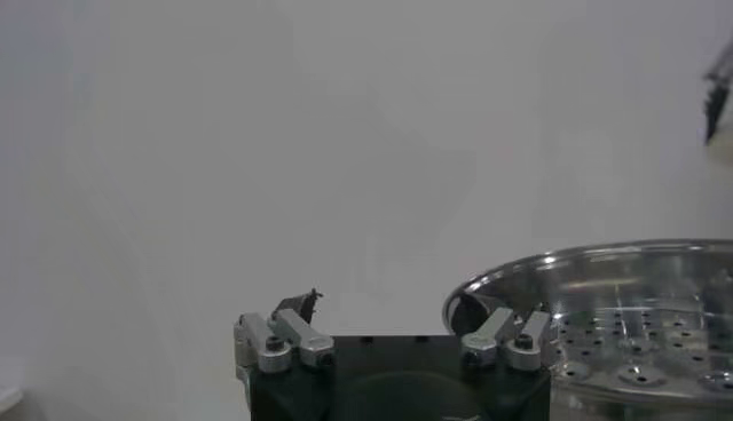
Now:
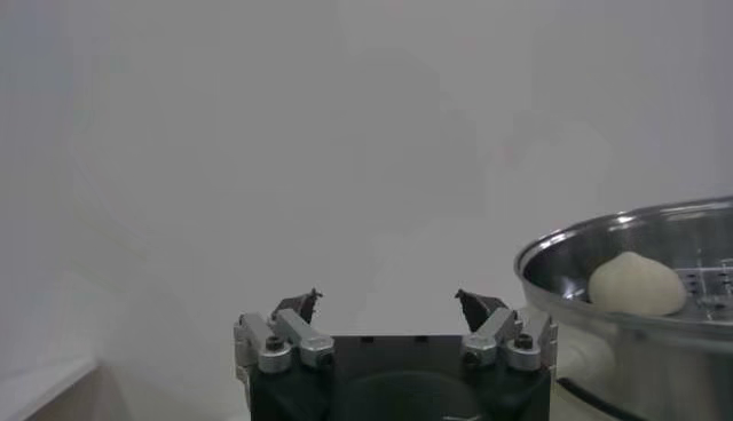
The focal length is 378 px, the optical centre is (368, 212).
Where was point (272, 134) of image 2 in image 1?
[222, 159]
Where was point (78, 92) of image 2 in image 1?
[18, 108]
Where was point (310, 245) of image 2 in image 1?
[259, 271]
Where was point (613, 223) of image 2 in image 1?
[539, 263]
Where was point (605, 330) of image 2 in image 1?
hidden
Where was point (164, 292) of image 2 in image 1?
[103, 316]
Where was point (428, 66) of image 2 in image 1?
[380, 99]
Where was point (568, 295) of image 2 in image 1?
hidden
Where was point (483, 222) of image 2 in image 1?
[432, 251]
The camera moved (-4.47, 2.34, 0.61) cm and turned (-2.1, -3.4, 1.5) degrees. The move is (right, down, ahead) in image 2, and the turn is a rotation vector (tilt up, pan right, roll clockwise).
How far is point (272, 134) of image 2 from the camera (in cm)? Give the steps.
In image 1: (222, 159)
Lens distortion: small
With the camera's turn undone = (222, 159) rotated by (2.1, 3.4, -1.5) degrees = (245, 150)
Parallax in x = 245 - 272 = -27 px
Pixels from centre = 245 - 368 = -123 px
Depth = (focal length * move right - pixels from centre * move ahead) / parallax = (378 * (-4.47) - (-123) * 0.61) / (-27) = (-1689.66 - (-75.03)) / (-27) = -1614.63 / (-27) = 59.8 cm
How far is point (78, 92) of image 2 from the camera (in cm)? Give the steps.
In image 1: (18, 108)
Lens distortion: small
With the camera's turn undone = (18, 108) rotated by (2.1, 3.4, -1.5) degrees = (52, 107)
Parallax in x = 52 - 78 = -26 px
Pixels from centre = 52 - 368 = -316 px
Depth = (focal length * move right - pixels from centre * move ahead) / parallax = (378 * (-4.47) - (-316) * 0.61) / (-26) = (-1689.66 - (-192.76)) / (-26) = -1496.9 / (-26) = 57.6 cm
